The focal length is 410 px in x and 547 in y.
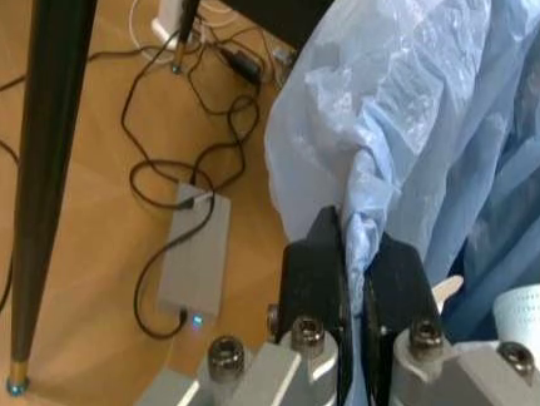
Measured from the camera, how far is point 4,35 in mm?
1137

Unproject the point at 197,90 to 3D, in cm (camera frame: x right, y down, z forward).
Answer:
(-21.5, -25.5, 128.7)

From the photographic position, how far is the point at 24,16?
1.183 m

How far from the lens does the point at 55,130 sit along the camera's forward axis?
1.455 ft

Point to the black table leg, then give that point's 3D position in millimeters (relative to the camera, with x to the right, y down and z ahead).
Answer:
(57, 119), at (-212, -62, 435)

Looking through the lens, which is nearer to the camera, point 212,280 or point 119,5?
point 212,280

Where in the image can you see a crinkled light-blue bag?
(476, 119)

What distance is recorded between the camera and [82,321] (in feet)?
2.859

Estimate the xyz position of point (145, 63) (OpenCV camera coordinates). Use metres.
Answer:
(-0.359, -0.307, 1.261)

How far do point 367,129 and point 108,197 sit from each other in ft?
3.239

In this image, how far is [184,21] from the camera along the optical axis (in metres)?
1.218

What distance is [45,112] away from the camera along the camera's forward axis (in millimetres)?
427

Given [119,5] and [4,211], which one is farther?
[119,5]

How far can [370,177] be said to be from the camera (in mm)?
117

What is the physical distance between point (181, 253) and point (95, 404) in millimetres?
292

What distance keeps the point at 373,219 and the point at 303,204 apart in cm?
3.8

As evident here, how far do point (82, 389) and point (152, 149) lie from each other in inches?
19.47

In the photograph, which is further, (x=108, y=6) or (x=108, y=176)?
(x=108, y=6)

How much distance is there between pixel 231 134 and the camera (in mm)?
1252
